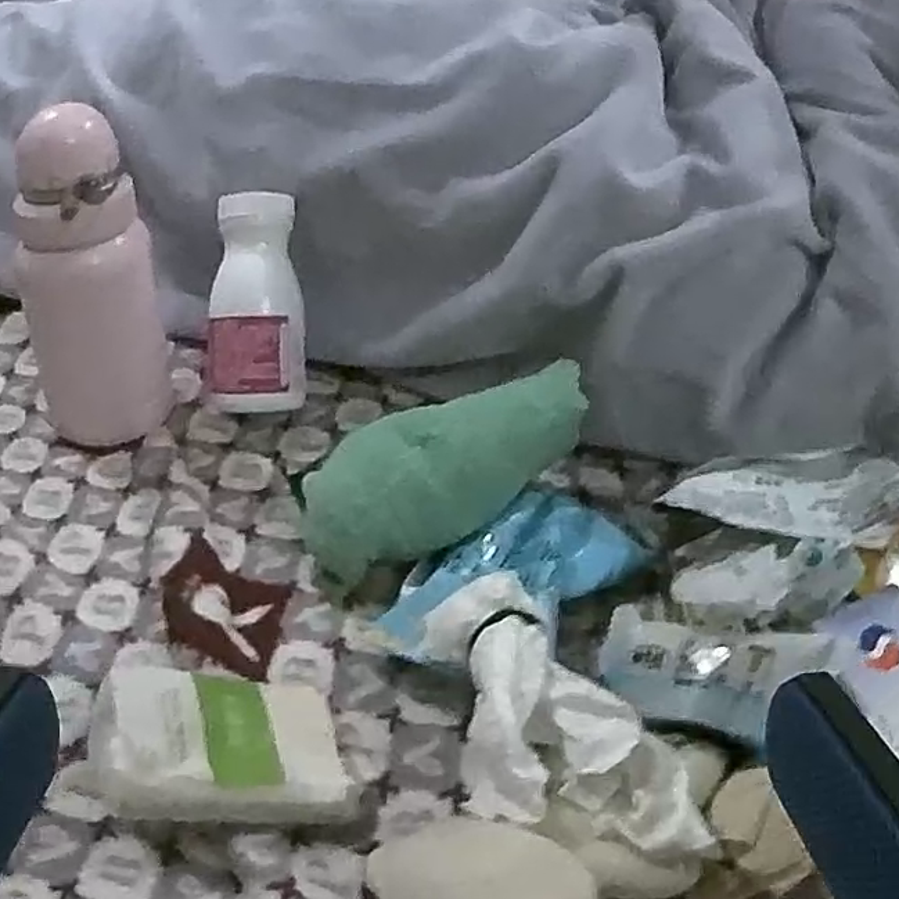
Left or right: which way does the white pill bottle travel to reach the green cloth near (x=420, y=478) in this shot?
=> right
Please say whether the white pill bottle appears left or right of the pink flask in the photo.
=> right
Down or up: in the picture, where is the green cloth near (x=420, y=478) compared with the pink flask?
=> down
